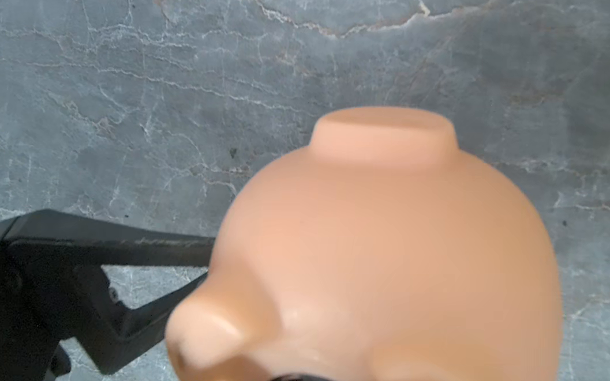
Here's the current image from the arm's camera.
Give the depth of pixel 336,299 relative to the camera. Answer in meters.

0.078 meters

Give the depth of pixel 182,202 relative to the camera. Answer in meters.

0.210 meters

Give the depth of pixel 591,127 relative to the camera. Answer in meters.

0.152 meters

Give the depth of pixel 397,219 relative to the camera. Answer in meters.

0.081 meters

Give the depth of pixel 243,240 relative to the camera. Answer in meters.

0.092 meters

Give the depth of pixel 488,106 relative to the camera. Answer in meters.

0.164 meters

